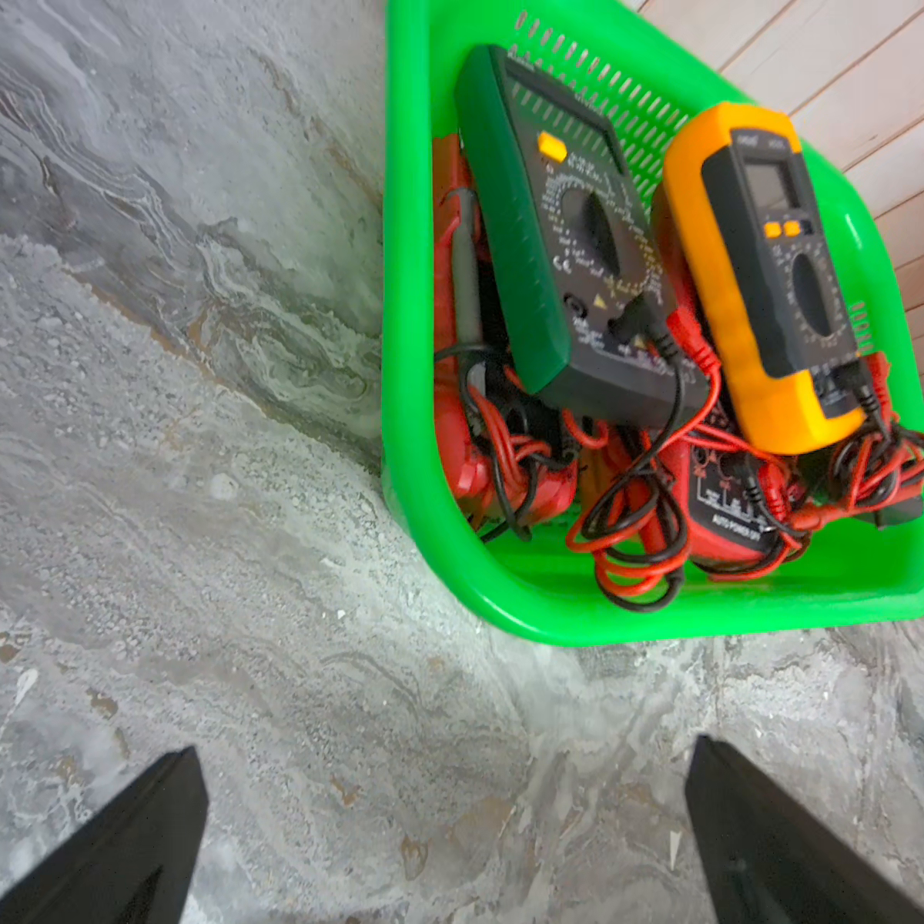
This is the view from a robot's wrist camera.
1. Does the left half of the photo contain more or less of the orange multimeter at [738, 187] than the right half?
less
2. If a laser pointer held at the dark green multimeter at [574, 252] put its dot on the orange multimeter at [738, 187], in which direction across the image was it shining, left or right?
right
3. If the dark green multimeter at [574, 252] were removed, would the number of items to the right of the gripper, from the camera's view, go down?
yes
